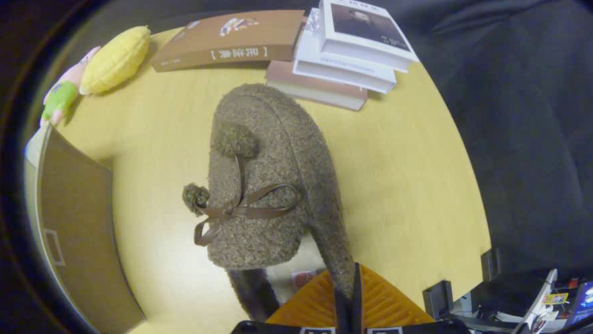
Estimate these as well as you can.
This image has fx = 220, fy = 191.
For the spot at (526, 195) and the spot at (390, 142), how much farther from the camera is the first in inches? Just the number. -> 4.6
Report the depth value at the spot at (486, 250). Answer in inches. Just the number. -> 11.5
Okay, the spot at (451, 296) versus the spot at (405, 313): which one's closer to the camera? -> spot at (405, 313)
Compare the spot at (264, 35) with the spot at (502, 143): which one is closer to the camera? -> spot at (264, 35)
What is the true 3D distance from the spot at (451, 296) to the spot at (486, 250) in inches? Just the number. -> 6.0
In three-dimensional space, how far apart are the spot at (502, 143) and the spot at (264, 35) in inches? Just the number. -> 34.9
